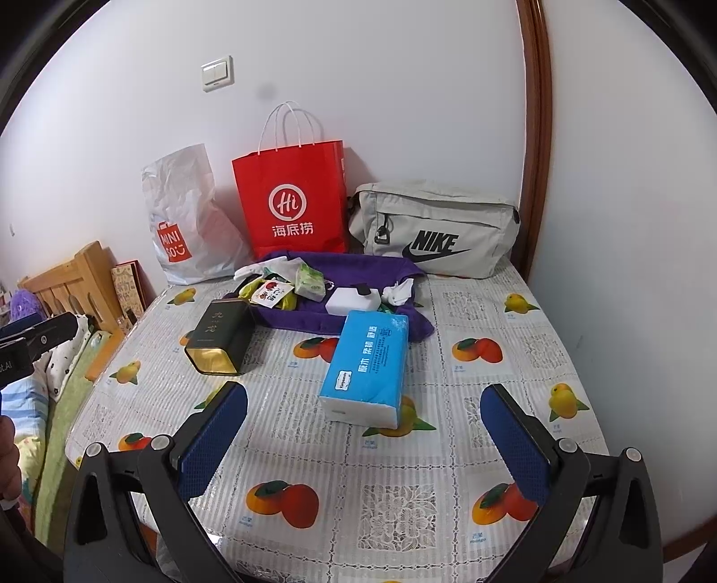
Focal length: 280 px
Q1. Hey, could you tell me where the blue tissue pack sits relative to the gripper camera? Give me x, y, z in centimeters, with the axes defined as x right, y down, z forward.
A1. (0.6, 7.0, 32.3)

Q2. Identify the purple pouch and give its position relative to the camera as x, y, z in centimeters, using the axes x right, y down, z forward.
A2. (-10.8, 2.5, 44.8)

